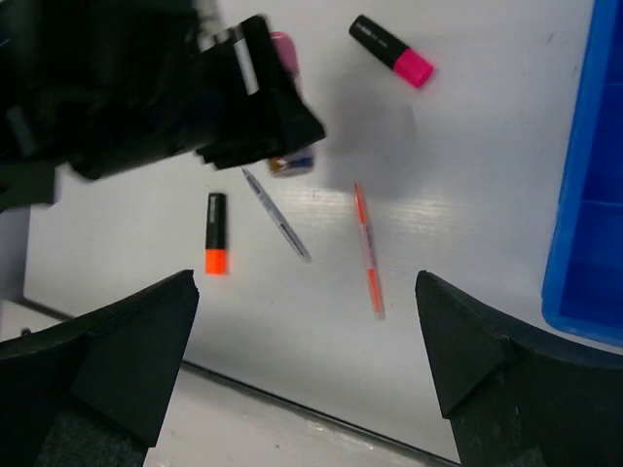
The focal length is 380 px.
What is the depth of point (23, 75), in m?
0.169
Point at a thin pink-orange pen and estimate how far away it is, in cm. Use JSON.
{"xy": [364, 223], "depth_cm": 40.5}
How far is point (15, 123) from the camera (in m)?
0.176
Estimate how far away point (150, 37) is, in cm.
16.5
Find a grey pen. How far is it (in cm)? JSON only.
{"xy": [274, 211], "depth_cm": 45.4}
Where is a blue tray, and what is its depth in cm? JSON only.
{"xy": [582, 287], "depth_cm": 31.8}
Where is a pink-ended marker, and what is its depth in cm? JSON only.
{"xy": [407, 63], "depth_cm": 37.5}
